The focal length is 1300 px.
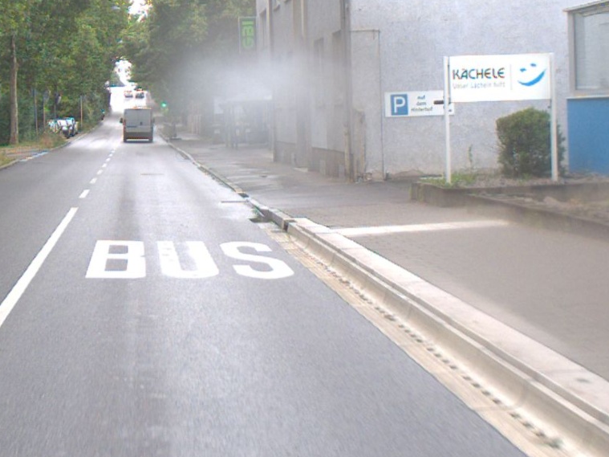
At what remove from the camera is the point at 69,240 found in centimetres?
1643

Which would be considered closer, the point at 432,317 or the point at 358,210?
the point at 432,317

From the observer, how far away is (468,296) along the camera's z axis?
10.1 m

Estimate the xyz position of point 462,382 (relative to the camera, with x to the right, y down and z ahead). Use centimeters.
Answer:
(92, 86, 784)

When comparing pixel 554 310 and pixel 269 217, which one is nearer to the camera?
pixel 554 310

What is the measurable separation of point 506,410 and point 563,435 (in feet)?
2.02

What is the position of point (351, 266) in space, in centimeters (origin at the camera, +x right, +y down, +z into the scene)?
(47, 37, 1348)

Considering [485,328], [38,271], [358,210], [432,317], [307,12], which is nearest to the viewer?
[485,328]

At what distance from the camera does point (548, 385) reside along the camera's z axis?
7.20 meters

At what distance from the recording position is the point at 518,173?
73.3 feet

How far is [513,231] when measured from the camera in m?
14.6

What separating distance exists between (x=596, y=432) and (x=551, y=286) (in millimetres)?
3883

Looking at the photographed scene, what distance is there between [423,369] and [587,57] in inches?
839

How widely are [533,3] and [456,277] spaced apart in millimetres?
18063

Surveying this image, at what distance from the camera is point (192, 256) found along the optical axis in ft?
47.5

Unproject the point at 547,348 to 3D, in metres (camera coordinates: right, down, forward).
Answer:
(1.43, 0.67, 7.95)

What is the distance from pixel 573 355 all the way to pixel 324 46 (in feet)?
83.7

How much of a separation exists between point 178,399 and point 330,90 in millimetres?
24635

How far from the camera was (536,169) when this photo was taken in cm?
2233

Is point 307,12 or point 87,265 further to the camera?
point 307,12

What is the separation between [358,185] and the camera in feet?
86.8

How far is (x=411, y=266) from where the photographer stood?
40.0ft

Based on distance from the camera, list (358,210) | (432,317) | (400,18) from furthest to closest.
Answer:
(400,18) > (358,210) > (432,317)
